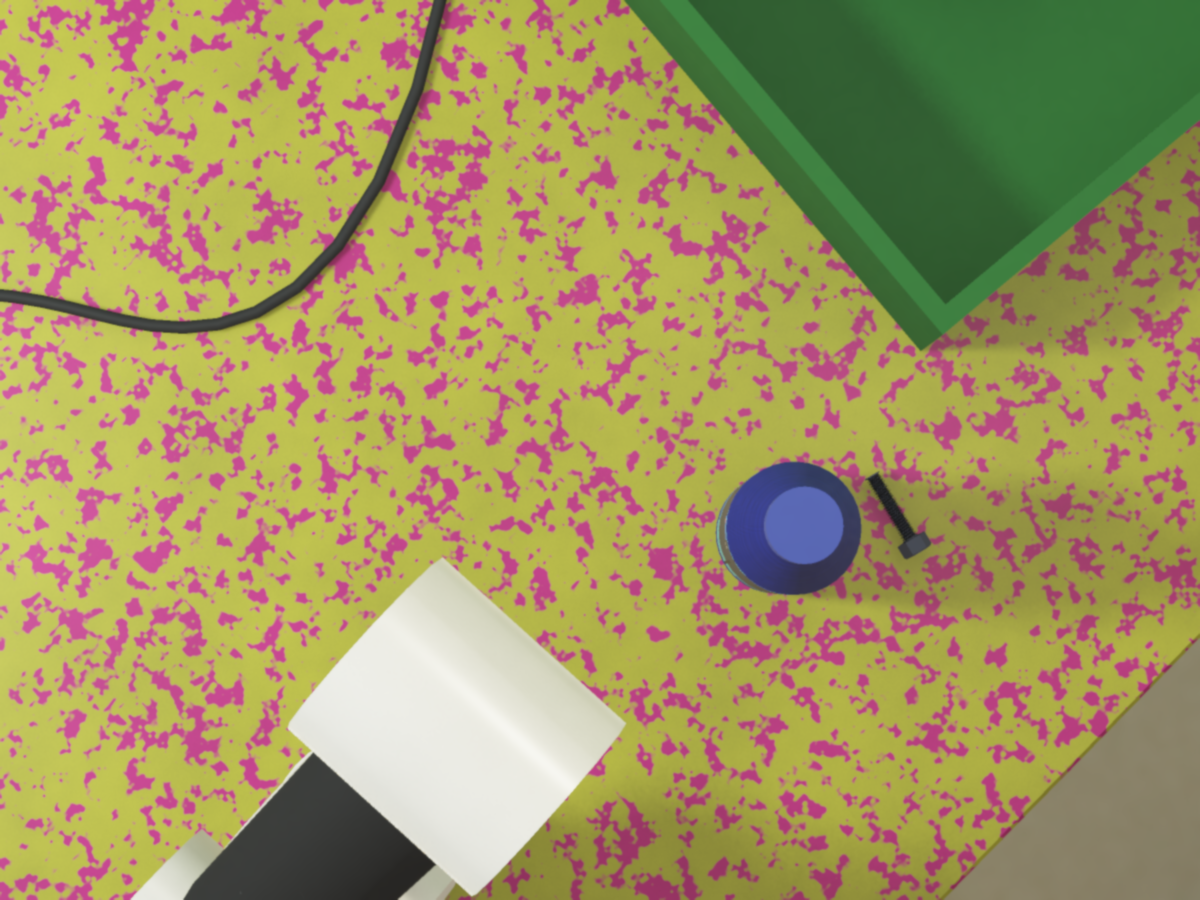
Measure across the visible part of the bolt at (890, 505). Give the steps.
Physical size ~ 4.1 cm
Edges: (872, 475), (919, 552)
Size in pixels = sqrt((919 - 872)**2 + (552 - 475)**2) = 90 px
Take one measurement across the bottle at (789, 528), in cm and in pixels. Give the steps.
Physical size ~ 5.4 cm
Edges: (789, 462), (789, 594)
Size in pixels = 594 - 462 = 132 px
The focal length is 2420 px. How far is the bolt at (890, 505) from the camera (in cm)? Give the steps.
Distance = focal length * physical size / size in pixels = 2420 * 4.1 / 90 = 110.2 cm
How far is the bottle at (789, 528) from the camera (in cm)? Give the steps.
Distance = focal length * physical size / size in pixels = 2420 * 5.4 / 132 = 99.0 cm
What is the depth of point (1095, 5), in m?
1.115
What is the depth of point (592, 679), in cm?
110.2
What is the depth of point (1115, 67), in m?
1.113
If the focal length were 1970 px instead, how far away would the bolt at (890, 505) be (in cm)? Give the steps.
Distance = focal length * physical size / size in pixels = 1970 * 4.1 / 90 = 89.7 cm
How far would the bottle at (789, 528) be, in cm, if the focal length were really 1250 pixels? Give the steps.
Distance = focal length * physical size / size in pixels = 1250 * 5.4 / 132 = 51.1 cm
